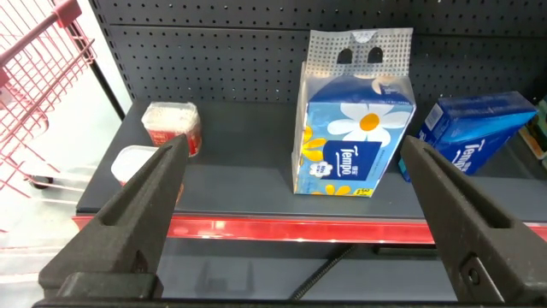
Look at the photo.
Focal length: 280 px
From the viewpoint of this photo, pixel <350, 53> is 34.4 cm away.
Measured point to point, pixel <432, 122> and pixel <166, 73> are 51.7 cm apart.
Pixel <432, 122> has a depth from the camera of 41.8 cm.
The depth of pixel <55, 210> is 102.8 cm.
From the look of it, pixel <28, 222> is 100.0 cm from the camera.
The camera is separated from pixel <238, 233> by 46.6 cm.
In camera coordinates, pixel <384, 79> has a depth of 34.6 cm.
Along the camera's viewing axis, pixel <166, 73> is 60.0 cm out.
